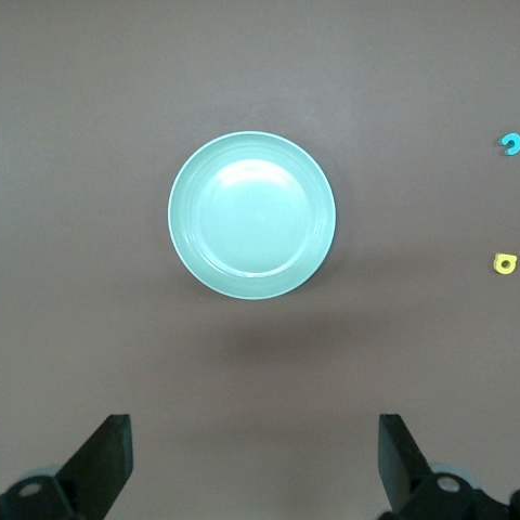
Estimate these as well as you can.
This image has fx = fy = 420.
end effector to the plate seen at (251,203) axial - 36cm
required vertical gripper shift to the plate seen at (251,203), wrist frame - up 11cm
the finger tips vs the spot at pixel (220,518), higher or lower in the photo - higher
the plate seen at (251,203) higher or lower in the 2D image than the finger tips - higher
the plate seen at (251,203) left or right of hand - left
